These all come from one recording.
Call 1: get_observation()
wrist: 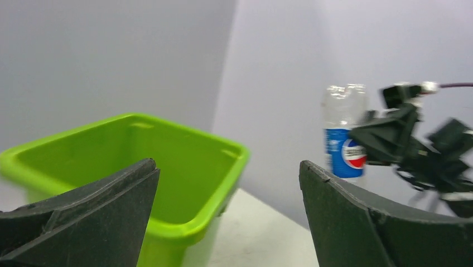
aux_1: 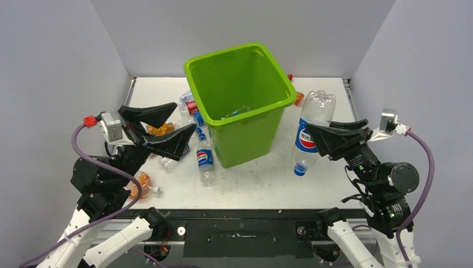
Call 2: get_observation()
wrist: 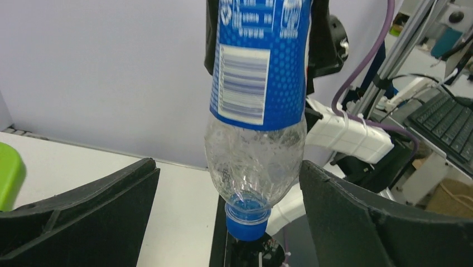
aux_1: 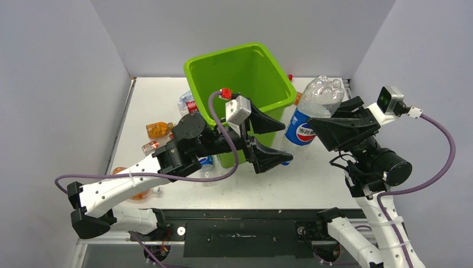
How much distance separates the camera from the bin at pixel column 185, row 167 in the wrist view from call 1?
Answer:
55.4 cm.
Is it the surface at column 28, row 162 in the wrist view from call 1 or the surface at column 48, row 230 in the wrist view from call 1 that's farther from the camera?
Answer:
The surface at column 28, row 162 in the wrist view from call 1.
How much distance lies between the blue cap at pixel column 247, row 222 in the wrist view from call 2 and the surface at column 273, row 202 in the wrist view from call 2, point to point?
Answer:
2.6 cm.
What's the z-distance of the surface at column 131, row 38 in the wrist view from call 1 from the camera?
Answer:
69.7 cm.
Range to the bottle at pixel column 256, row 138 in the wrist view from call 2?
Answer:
12.0 cm.
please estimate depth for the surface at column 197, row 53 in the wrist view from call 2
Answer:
61.9 cm.
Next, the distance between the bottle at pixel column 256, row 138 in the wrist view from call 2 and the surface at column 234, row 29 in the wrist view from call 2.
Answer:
5.1 cm.
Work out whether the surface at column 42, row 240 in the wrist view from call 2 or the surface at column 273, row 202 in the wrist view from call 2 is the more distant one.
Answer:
The surface at column 273, row 202 in the wrist view from call 2.
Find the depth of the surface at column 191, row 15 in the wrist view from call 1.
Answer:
82.6 cm.
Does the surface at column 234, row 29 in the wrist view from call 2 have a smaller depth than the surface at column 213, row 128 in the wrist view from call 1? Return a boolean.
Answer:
True
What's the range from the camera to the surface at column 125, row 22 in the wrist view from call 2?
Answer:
58.7 cm.
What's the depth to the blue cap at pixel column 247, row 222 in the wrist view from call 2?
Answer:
15.4 cm.
